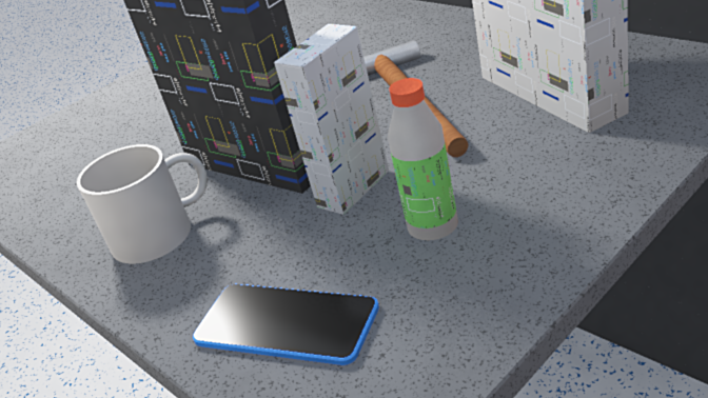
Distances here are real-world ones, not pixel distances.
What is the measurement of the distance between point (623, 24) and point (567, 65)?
69 mm

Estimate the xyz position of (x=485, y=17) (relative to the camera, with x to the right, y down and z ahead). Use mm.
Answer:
(158, -218, 928)

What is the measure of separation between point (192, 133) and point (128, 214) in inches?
6.71

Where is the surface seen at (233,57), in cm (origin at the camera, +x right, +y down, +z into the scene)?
(-12.4, -14.5, 79.5)

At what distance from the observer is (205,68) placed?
2.737 feet

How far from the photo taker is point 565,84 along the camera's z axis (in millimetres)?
842

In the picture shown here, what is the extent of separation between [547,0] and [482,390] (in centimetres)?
42.7

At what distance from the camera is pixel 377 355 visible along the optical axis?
0.642 meters

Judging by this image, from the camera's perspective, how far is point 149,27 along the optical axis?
0.852 m

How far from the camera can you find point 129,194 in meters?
0.776

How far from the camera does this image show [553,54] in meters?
0.837

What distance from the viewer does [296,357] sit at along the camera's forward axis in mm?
655

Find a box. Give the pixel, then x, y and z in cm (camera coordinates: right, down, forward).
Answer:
(334, 116), at (-1.9, -8.2, 76.8)

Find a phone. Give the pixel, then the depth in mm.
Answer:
[289, 323], 684 mm

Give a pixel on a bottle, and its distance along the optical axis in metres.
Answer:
(420, 163), 0.699 metres

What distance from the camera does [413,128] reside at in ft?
2.249

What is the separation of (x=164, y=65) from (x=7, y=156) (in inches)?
14.66
